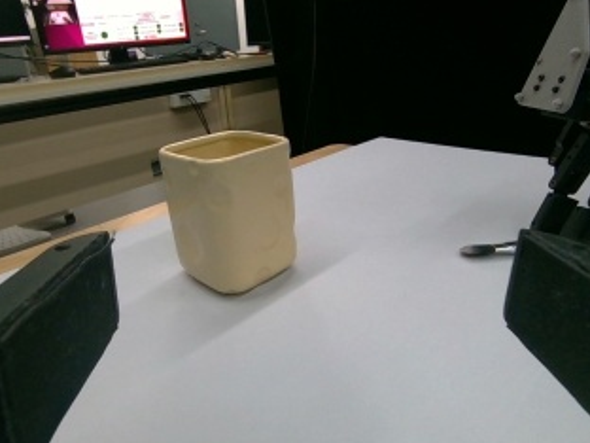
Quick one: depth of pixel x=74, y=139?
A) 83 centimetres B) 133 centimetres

B

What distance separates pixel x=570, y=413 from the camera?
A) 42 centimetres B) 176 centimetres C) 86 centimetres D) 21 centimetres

D

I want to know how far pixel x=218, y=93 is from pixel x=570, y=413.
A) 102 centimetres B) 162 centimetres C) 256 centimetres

B

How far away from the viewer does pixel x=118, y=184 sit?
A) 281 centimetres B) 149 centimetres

B

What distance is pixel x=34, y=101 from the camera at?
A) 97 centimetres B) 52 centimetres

A

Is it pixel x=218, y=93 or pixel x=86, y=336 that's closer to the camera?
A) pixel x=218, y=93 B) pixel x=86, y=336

B

